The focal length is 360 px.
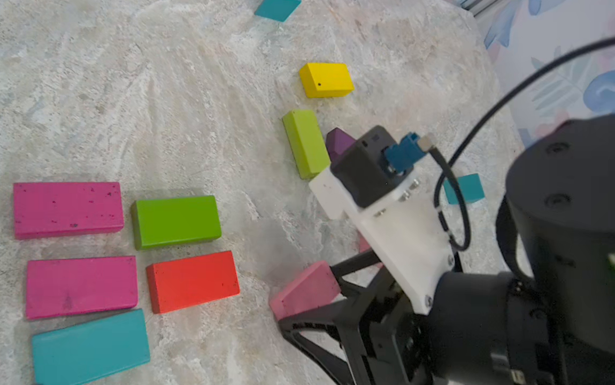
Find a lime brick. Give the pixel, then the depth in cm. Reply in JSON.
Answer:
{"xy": [303, 144], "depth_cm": 33.6}

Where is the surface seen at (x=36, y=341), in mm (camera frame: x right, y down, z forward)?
(-139, 73, 159)

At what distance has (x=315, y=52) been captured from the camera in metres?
0.415

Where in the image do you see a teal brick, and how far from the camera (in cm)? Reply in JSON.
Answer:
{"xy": [89, 350], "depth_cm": 17.4}

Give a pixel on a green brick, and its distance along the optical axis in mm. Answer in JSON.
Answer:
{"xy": [175, 220], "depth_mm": 230}

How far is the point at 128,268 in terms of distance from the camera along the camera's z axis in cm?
20.0

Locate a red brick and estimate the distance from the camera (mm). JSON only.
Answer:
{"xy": [192, 280], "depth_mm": 226}

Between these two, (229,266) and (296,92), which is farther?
(296,92)

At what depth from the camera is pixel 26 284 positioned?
17.3 cm

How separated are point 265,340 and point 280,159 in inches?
5.74

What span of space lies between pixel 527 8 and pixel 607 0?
0.344ft

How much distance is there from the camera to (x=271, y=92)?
1.145 feet

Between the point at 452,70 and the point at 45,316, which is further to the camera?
the point at 452,70

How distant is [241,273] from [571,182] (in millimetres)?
195

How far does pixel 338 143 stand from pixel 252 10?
6.09 inches

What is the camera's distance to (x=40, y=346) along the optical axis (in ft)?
0.523

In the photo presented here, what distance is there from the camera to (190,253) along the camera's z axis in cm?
24.6

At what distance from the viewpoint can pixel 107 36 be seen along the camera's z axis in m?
0.248

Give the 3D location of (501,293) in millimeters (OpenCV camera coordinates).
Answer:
(93, 48, 208)

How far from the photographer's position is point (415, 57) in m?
0.566

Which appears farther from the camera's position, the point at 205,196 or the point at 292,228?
the point at 292,228

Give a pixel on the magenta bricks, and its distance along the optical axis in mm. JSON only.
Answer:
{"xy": [67, 209], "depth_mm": 185}
